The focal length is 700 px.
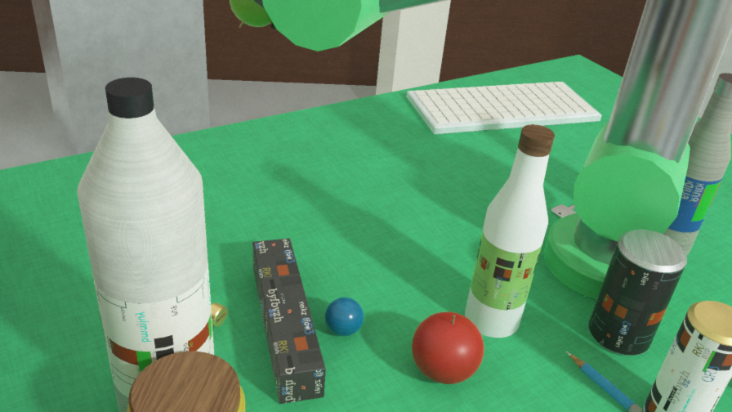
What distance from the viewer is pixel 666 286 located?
26.58 inches

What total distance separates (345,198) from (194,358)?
0.417 m

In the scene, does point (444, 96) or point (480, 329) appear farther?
point (444, 96)

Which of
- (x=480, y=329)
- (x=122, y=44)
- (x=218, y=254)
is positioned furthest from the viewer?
(x=122, y=44)

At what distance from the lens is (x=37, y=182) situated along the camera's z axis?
90.7 centimetres

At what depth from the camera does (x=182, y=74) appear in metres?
2.594

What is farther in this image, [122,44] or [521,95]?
[122,44]

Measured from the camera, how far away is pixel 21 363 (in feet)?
2.177

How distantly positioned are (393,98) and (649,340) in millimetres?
617

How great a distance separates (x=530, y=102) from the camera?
3.864 feet

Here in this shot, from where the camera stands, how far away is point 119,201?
47.7 centimetres

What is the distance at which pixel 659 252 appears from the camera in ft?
2.237

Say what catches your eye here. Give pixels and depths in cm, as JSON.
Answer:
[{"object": "bottle", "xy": [511, 239], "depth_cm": 66.7}, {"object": "key", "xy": [563, 211], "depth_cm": 94.1}, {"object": "keyboard", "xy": [501, 107], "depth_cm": 115.4}, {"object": "pen", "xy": [606, 385], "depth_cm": 68.6}]

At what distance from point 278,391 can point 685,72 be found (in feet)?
1.599

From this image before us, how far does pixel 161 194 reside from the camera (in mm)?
484

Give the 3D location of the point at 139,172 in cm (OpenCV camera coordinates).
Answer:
(-15.4, -2.3, 47.6)

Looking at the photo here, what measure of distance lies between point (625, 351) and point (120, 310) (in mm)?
500

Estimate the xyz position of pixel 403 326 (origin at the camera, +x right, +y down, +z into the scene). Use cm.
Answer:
(4.0, 12.8, 74.3)
